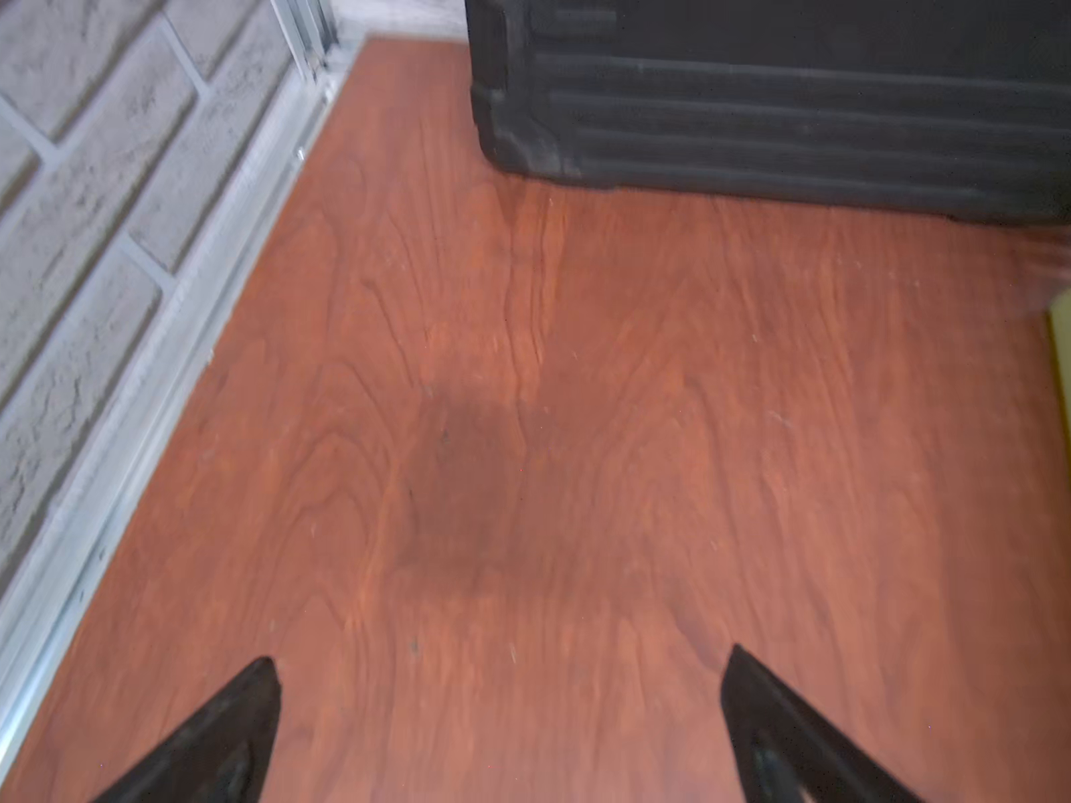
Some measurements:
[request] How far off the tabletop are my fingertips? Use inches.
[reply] The tips are 4.4 inches up.
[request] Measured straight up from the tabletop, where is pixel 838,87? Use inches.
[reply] Its height is 2.8 inches.
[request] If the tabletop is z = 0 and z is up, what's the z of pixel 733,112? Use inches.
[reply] Its height is 2.3 inches.
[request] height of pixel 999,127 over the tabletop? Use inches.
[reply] Its height is 2.2 inches.
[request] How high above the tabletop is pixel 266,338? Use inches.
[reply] Its height is 0.0 inches.
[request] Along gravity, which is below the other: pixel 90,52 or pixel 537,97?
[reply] It's pixel 537,97.
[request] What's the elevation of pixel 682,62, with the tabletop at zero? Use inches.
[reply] It's 3.2 inches up.
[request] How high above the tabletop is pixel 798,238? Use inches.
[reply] It's 0.0 inches up.
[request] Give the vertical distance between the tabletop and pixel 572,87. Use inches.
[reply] It's 2.7 inches up.
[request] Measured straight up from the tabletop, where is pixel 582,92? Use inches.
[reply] Its height is 2.6 inches.
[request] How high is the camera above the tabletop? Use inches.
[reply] It's 8.6 inches up.
